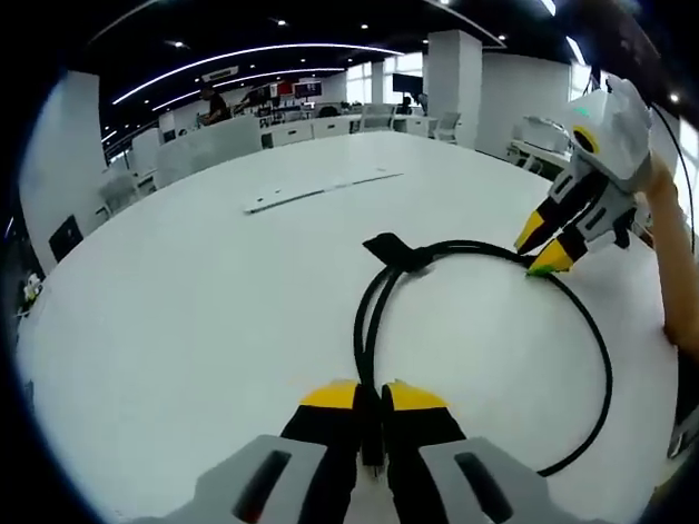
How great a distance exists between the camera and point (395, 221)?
266 mm

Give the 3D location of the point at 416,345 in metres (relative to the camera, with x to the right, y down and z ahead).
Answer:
(0.043, 0.054, 0.141)

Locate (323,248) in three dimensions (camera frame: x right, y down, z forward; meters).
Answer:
(-0.026, -0.013, 0.232)

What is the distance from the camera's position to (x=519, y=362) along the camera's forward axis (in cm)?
11.7

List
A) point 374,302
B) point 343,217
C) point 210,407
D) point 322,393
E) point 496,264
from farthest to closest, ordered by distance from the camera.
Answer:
point 343,217 > point 496,264 > point 374,302 > point 210,407 > point 322,393

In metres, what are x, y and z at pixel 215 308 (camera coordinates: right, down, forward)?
(-0.116, 0.039, 0.176)

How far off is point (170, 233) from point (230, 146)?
25.85 inches

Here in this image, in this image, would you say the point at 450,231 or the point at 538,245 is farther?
the point at 450,231

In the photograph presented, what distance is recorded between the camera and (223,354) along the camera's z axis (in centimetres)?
14.2

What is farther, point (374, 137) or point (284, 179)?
point (374, 137)

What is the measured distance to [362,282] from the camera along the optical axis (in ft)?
0.628

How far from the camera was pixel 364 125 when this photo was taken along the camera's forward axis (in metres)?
2.314

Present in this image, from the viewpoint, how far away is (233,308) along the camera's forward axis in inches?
6.91

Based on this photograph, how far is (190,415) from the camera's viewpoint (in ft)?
0.335

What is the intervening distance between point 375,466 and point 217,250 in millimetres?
260

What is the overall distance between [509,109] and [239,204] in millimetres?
4707

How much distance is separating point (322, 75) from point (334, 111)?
366.9 cm

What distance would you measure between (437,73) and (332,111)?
6.408 ft

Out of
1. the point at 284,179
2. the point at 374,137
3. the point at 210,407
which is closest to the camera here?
the point at 210,407

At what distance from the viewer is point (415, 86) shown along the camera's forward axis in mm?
2994

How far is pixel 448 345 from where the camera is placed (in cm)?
13.8

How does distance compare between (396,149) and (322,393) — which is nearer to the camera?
(322,393)

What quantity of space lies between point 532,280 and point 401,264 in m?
0.133
